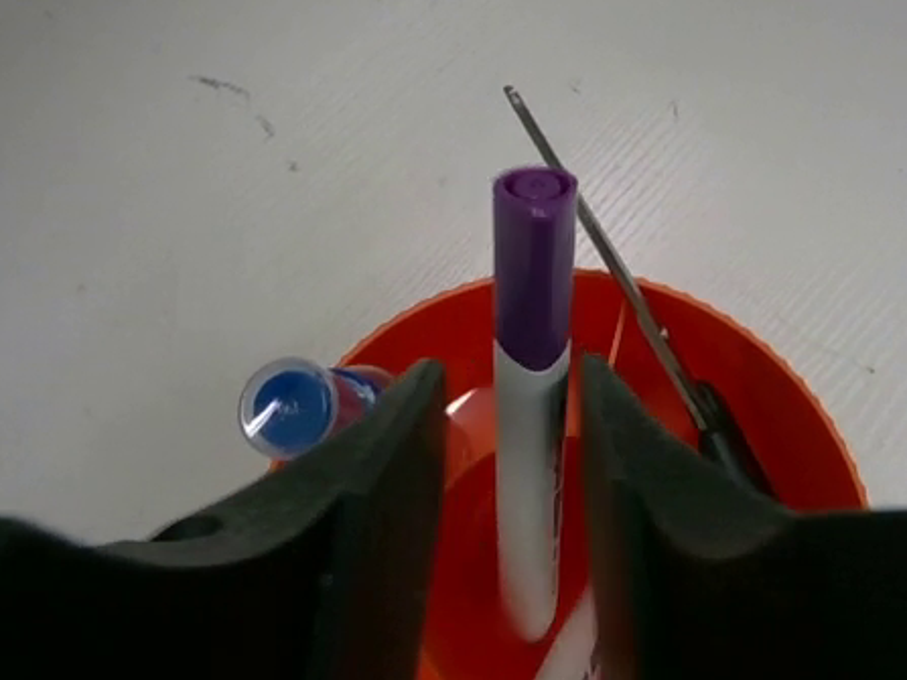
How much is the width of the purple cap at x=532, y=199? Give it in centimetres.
1.1
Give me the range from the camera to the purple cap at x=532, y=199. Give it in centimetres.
10.8
